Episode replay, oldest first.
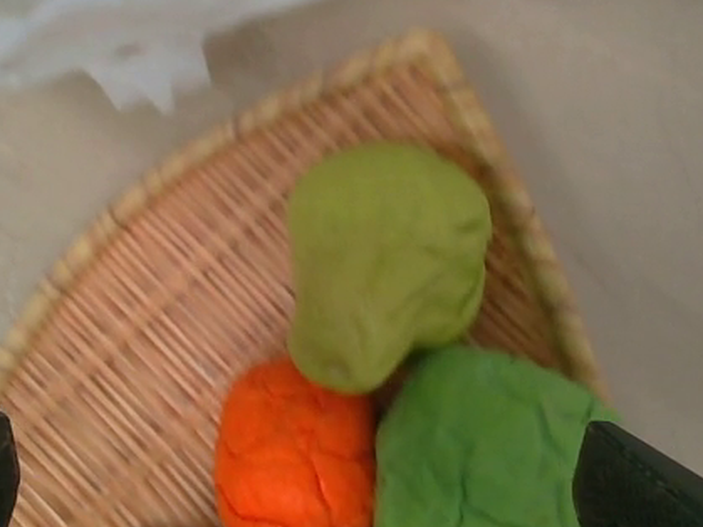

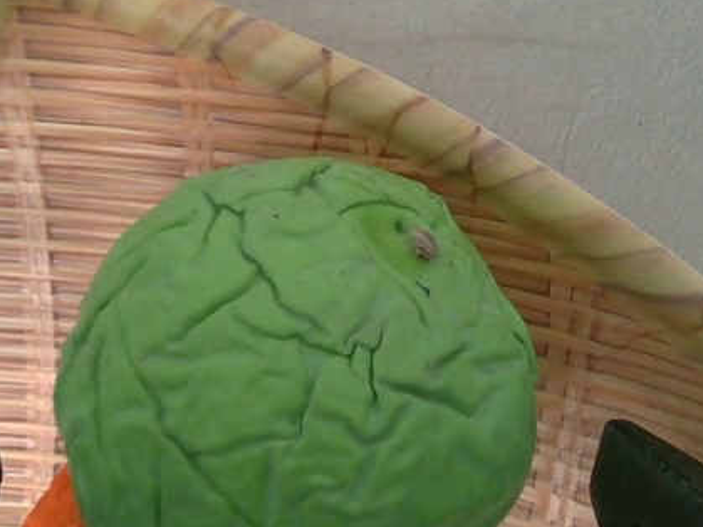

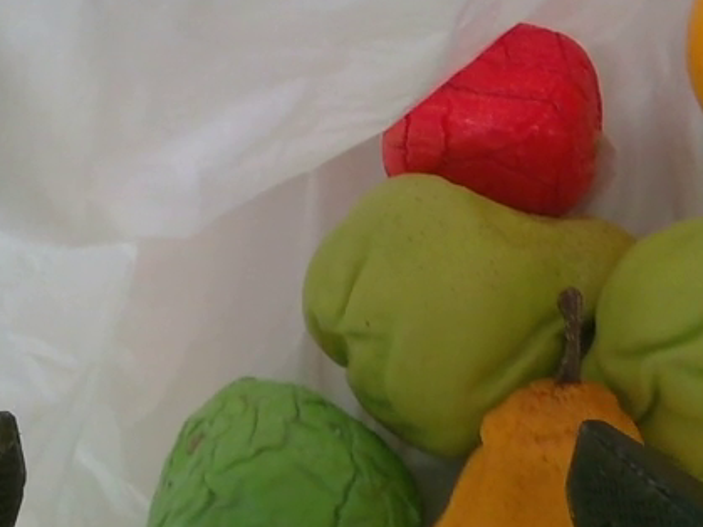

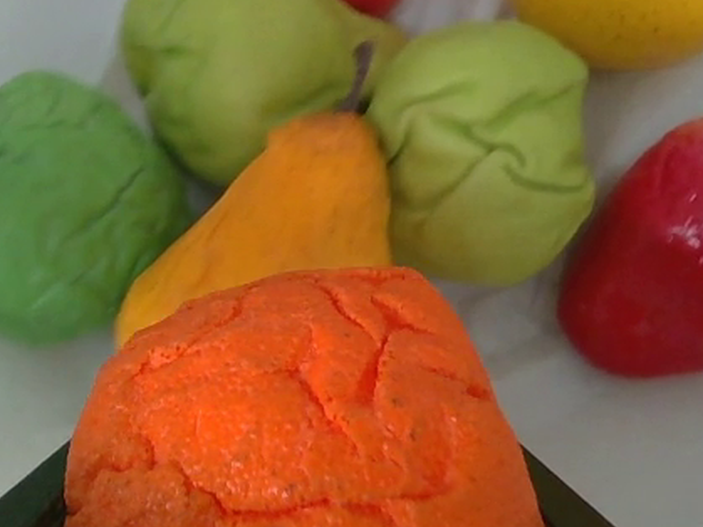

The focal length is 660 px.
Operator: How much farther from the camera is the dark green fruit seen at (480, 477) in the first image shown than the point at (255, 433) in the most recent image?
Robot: 90 millimetres
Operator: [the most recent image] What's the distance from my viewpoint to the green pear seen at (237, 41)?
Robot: ~161 millimetres
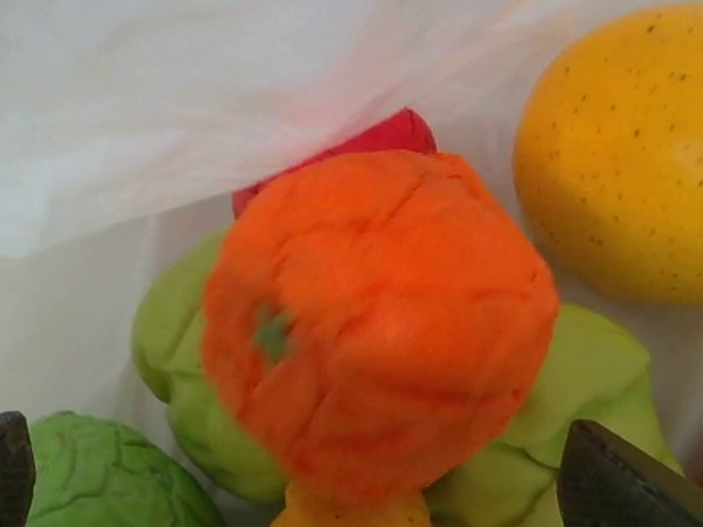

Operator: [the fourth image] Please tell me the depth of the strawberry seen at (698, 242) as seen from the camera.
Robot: ~165 millimetres
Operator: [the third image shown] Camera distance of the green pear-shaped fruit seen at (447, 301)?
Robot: ~152 millimetres
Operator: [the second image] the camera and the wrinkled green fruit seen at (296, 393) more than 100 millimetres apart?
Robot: no
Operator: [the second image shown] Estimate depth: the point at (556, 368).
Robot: ~123 millimetres
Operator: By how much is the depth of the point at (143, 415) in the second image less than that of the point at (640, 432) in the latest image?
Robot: 69 millimetres
